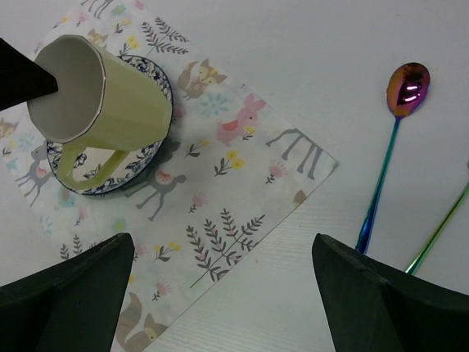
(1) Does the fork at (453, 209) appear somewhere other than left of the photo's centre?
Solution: yes
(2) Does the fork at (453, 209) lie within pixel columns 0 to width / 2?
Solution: no
